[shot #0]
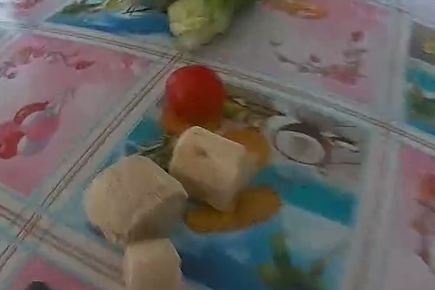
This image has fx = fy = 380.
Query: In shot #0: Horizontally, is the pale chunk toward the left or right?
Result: left
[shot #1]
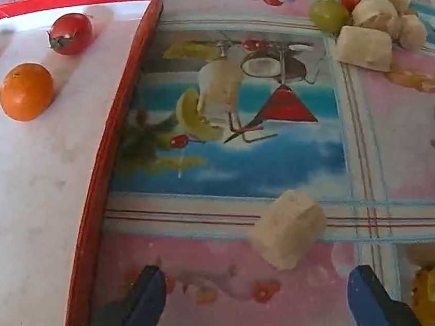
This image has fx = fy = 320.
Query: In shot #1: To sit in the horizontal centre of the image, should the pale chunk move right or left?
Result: left
